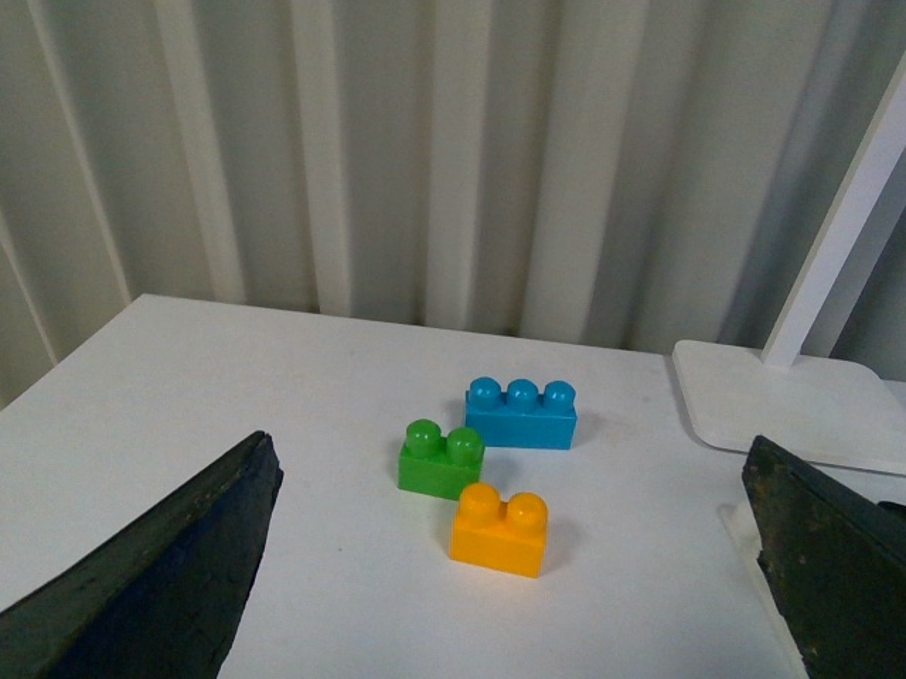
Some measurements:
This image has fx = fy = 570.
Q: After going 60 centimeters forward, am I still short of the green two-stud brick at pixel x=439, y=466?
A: no
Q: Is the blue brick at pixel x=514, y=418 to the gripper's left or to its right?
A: Right for the blue brick at pixel x=514, y=418.
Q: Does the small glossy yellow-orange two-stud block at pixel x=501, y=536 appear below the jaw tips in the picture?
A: Yes.
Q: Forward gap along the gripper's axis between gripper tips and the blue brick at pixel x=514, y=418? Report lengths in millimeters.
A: Estimated 314 millimeters.
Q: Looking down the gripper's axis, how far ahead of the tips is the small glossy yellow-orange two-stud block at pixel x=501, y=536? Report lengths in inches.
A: Something like 7.4 inches.
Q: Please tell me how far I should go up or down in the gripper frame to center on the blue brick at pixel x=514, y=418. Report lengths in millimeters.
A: It's 231 millimeters down in the gripper's frame.
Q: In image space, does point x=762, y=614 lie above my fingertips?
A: No.
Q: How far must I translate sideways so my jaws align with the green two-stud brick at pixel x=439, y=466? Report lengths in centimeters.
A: 1.9 centimeters to the left or so.
